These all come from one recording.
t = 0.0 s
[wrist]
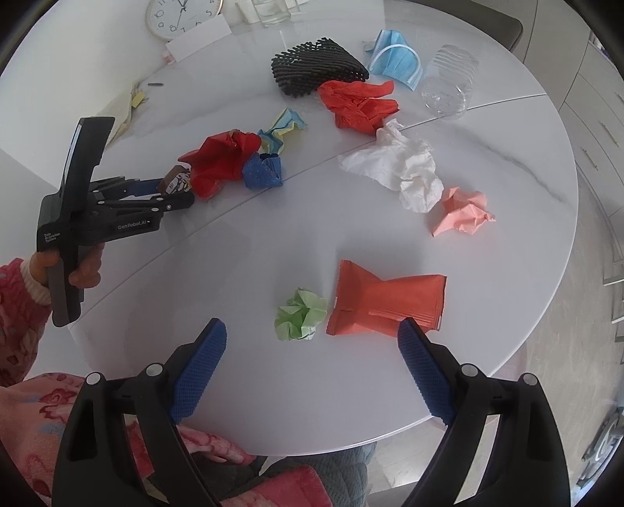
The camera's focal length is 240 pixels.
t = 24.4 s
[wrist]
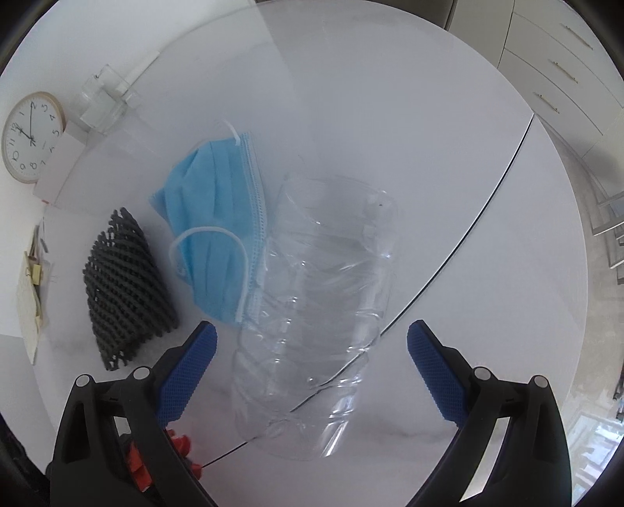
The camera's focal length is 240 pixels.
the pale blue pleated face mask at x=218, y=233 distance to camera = 4.9 inches
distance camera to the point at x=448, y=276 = 5.1 inches
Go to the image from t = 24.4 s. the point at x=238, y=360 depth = 5.7 inches
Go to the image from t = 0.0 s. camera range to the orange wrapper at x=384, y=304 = 6.0 inches
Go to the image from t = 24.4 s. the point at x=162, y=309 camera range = 5.7 inches
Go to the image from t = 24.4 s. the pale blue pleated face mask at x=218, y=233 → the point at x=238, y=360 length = 3.3 inches
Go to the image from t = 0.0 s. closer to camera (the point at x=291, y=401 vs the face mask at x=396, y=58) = the point at x=291, y=401
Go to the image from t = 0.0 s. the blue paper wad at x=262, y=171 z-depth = 7.7 inches
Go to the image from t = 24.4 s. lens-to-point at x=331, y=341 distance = 5.4 inches
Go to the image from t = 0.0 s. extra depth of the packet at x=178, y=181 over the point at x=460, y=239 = 2.3 inches
